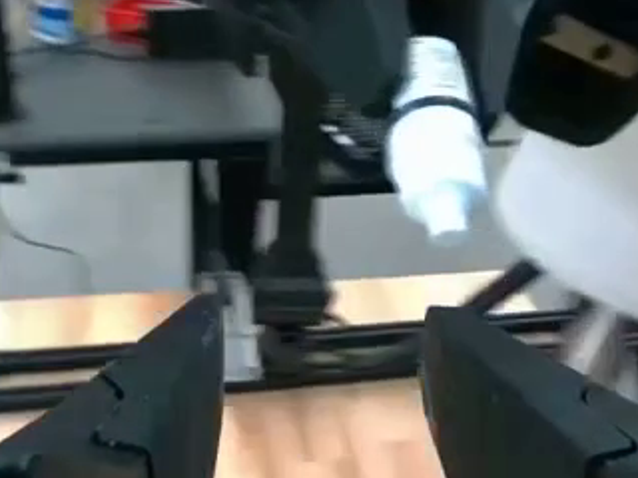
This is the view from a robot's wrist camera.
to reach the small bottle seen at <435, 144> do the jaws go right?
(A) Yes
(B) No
(A) Yes
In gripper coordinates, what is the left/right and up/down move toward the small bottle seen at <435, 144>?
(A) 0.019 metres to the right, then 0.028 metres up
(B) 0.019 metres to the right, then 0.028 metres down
(A) 0.019 metres to the right, then 0.028 metres up
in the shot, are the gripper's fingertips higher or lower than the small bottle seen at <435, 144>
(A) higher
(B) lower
(B) lower
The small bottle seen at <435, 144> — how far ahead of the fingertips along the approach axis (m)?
0.015 metres.
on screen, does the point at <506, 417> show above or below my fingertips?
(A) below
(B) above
(A) below
